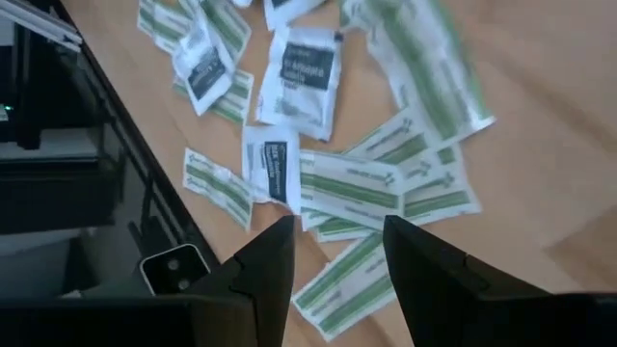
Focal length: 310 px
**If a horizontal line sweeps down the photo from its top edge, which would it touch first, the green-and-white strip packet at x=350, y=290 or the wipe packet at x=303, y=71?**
The wipe packet

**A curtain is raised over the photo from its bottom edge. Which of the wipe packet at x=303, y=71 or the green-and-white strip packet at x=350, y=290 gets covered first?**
The green-and-white strip packet

